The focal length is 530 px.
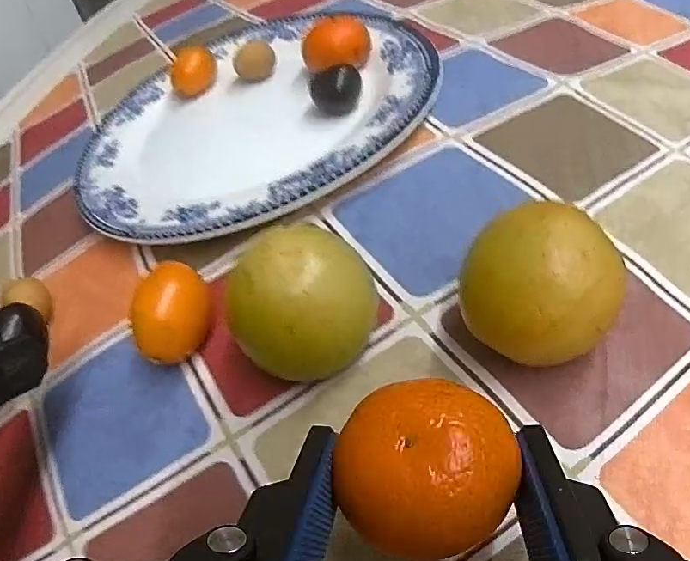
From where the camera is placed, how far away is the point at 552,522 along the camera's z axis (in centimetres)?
7.5

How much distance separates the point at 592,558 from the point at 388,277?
140 mm

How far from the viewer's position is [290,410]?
0.565ft

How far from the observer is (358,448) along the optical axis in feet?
0.336

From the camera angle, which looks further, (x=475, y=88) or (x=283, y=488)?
(x=475, y=88)

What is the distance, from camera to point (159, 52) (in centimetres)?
41.5

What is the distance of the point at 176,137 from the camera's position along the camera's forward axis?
11.83 inches

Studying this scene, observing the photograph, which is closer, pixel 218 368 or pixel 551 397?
pixel 551 397

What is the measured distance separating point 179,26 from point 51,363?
1.204ft

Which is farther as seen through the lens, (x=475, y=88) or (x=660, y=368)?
(x=475, y=88)

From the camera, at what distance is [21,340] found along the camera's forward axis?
0.508ft

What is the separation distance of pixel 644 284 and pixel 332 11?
0.325 metres

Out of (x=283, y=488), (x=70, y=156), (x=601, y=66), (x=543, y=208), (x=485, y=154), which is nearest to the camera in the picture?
(x=283, y=488)

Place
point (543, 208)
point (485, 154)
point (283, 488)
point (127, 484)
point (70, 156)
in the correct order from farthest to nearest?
point (70, 156)
point (485, 154)
point (127, 484)
point (543, 208)
point (283, 488)

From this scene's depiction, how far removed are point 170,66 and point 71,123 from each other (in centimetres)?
11.3

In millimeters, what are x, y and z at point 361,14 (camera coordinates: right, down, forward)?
(6, -181, 330)

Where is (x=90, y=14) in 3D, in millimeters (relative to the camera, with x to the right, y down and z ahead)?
(-451, -450, 751)

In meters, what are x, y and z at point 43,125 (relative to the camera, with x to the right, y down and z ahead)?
(-0.264, -0.132, 0.390)

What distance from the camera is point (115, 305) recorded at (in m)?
0.225

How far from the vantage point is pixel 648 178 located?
201mm

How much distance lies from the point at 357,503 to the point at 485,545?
55 mm

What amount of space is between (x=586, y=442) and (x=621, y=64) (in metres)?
0.233

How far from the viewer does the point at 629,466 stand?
13.2cm
